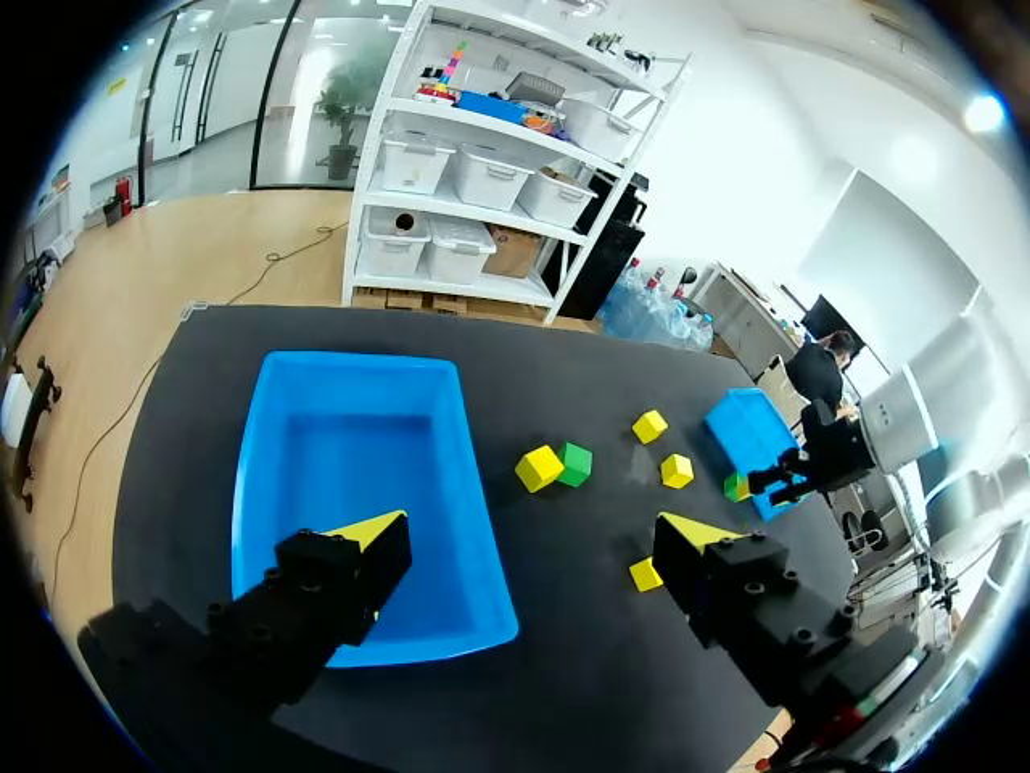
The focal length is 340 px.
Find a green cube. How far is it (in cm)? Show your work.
Location: (576, 459)
Endpoints: (575, 445), (575, 487)
Size in the image = 487 - 445 = 42 px
Actual size ≈ 4.3 cm
Depth = focal length · actual size / size in the image = 340 · 4.3 / 42 = 34.8 cm
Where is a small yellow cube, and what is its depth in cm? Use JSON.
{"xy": [678, 471], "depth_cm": 38.2}
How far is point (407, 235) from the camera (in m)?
1.244
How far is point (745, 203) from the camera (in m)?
2.059
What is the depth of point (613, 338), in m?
0.592
